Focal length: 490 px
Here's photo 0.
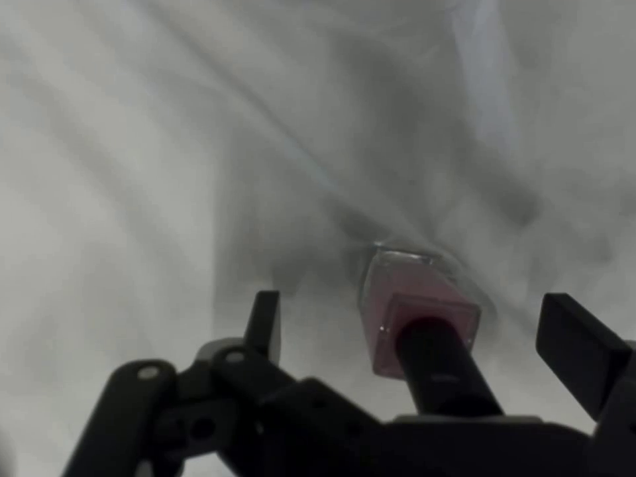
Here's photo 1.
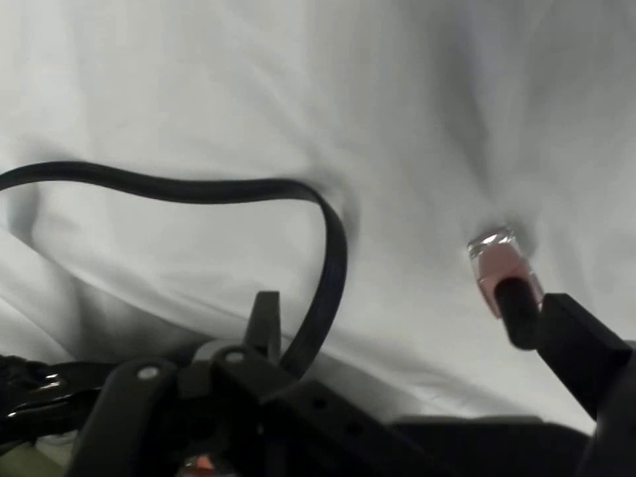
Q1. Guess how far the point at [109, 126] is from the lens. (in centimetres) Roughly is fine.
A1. 29 cm

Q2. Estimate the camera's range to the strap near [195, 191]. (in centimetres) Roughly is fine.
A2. 29 cm

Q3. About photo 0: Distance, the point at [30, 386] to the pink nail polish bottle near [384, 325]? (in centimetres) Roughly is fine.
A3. 14 cm

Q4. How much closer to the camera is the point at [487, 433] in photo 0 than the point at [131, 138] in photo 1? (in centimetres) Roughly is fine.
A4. 19 cm

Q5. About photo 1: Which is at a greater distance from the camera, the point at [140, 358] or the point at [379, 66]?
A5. the point at [140, 358]

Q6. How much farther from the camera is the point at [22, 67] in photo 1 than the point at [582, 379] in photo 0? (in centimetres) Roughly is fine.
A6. 14 cm

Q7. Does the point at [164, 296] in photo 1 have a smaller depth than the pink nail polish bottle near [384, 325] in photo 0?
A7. no

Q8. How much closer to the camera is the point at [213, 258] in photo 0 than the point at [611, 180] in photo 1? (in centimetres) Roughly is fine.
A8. 8 cm

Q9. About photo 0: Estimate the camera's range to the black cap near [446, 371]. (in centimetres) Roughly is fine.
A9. 12 cm

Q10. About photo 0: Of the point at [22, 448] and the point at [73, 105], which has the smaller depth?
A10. the point at [73, 105]

